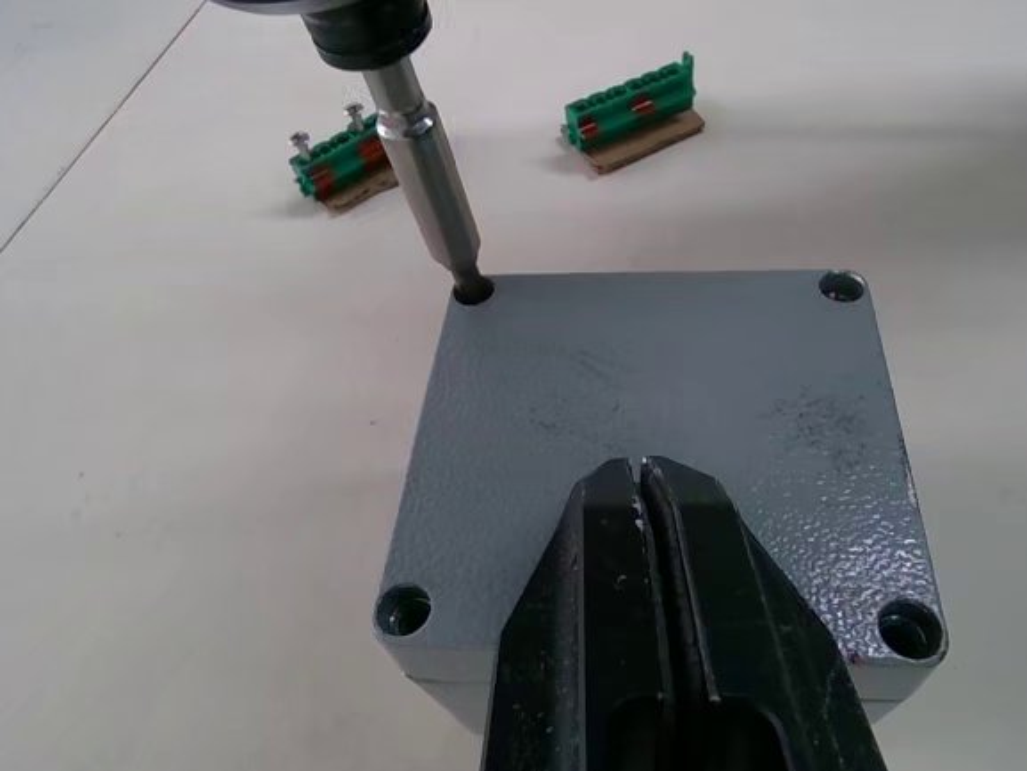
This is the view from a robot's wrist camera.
The maximum extent of the green block @ (663, 93) is roughly 5 centimeters.
Along the camera's viewing axis, the green block @ (663, 93) is 24 centimeters out.
